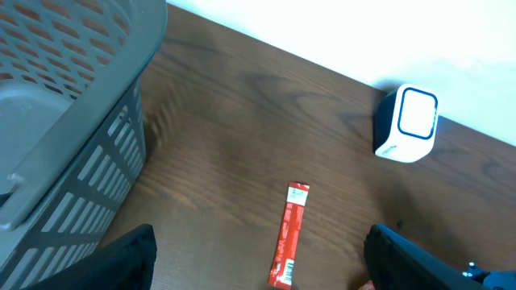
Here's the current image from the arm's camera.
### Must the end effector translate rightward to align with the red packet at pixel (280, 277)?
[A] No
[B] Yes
B

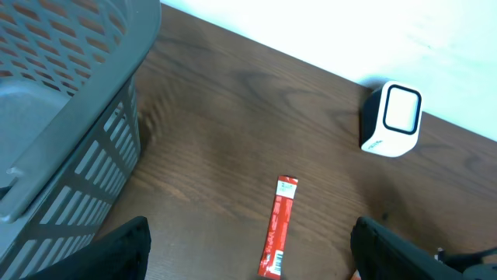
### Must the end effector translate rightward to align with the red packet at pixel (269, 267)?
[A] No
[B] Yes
B

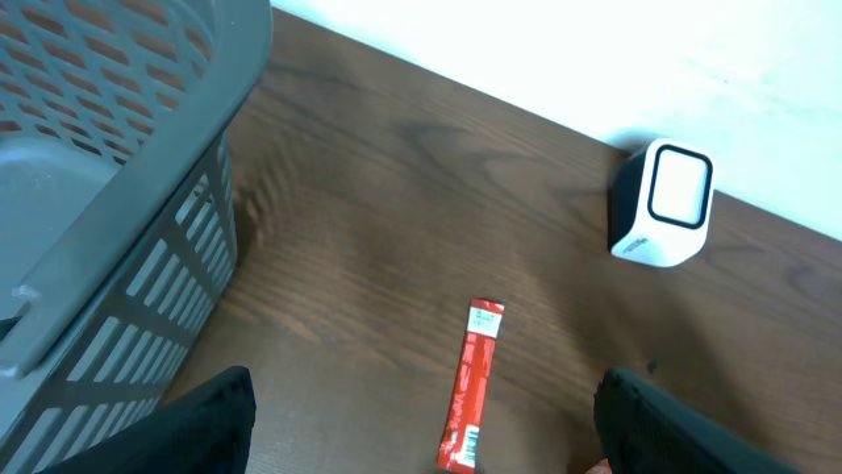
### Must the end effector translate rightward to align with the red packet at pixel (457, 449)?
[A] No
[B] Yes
B

